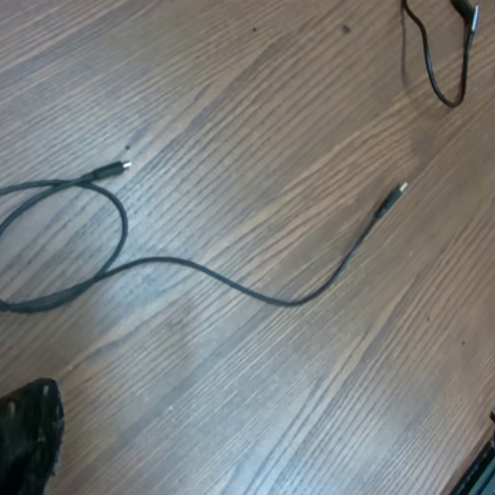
The arm's lateral step to align the jaws with the small plug seen at (399, 191) is 4.8 inches to the right.
The gripper's remaining advance to be level with the small plug seen at (399, 191) is 15.3 inches.
